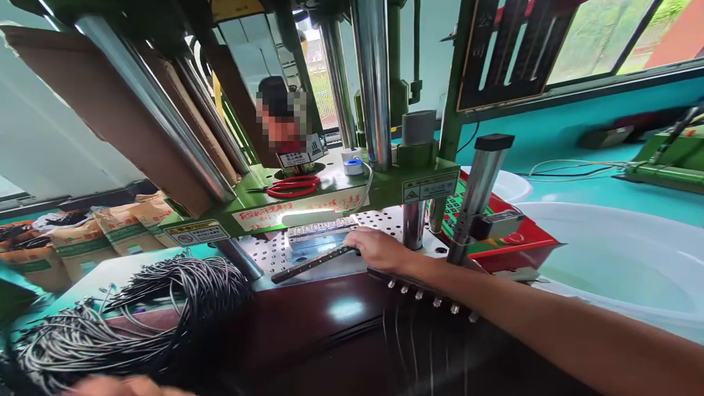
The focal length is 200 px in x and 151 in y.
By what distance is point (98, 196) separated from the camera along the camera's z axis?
139.4 cm

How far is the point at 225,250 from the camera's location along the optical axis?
345mm

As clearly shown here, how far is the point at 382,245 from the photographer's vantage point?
326 millimetres

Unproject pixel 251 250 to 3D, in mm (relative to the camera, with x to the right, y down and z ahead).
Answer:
(-262, 184, 483)

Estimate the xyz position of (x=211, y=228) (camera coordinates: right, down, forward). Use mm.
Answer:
(-210, 62, 266)

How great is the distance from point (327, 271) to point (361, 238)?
143 millimetres

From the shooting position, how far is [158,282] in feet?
1.32

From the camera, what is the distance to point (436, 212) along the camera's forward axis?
0.47 meters

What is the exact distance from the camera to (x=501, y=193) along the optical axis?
123.1 cm

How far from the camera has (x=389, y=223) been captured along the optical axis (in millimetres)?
553

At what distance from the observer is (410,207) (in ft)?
1.28

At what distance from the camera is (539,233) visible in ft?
1.73

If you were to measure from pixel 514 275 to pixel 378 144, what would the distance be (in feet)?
1.64

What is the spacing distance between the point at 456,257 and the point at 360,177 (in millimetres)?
252

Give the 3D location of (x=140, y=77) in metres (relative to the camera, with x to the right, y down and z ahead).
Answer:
(-0.225, -0.172, 0.178)
